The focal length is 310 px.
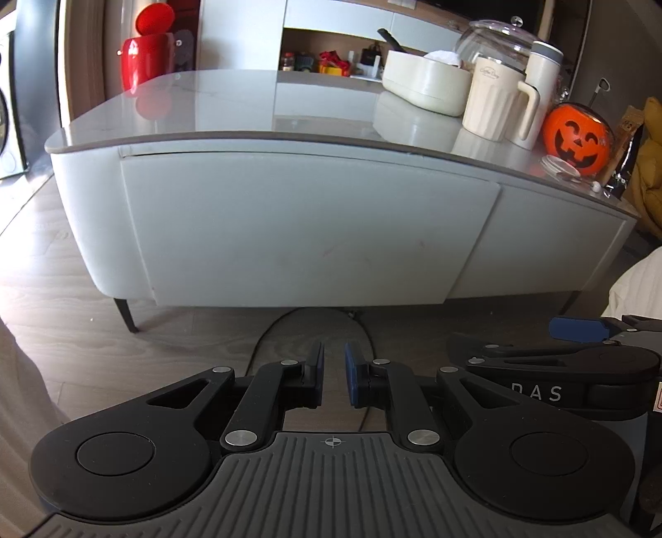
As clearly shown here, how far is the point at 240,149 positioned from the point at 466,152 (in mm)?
269

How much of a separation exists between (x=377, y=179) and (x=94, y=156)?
319 millimetres

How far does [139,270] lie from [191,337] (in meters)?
0.224

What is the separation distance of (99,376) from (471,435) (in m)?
0.618

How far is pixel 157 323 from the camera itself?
54.5cm

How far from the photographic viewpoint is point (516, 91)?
36.9cm

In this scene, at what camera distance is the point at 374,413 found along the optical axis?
0.489 metres

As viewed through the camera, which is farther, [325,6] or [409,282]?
[325,6]

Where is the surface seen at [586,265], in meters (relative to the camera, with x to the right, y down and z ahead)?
(0.578, -0.016, 0.527)

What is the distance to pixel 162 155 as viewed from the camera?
261 millimetres

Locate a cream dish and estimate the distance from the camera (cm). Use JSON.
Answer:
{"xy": [426, 83], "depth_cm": 48.0}

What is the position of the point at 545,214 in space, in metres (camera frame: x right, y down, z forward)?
(0.339, -0.093, 0.400)

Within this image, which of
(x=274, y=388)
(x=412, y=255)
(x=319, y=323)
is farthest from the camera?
(x=319, y=323)

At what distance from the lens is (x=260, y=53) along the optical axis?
1.314m

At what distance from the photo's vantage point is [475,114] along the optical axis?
0.427 meters

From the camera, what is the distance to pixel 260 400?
7.5 centimetres

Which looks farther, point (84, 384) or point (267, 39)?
point (267, 39)

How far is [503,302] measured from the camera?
750 millimetres

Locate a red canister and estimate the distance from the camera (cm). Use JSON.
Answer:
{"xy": [145, 57], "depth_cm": 90.3}
